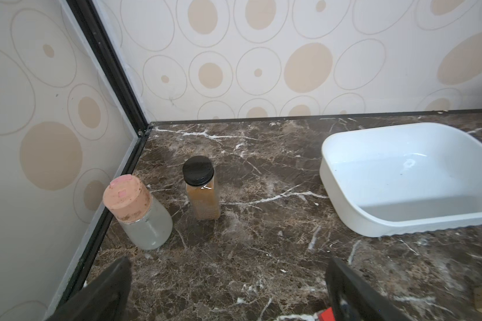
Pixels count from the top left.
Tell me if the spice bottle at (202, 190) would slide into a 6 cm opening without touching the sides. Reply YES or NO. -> YES
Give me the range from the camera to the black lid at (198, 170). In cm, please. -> The depth is 26.3 cm.
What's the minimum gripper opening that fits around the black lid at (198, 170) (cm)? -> About 4.1 cm.
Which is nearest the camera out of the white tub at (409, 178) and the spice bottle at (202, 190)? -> Going with the spice bottle.
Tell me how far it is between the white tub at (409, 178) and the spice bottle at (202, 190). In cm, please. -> Around 36.6 cm.
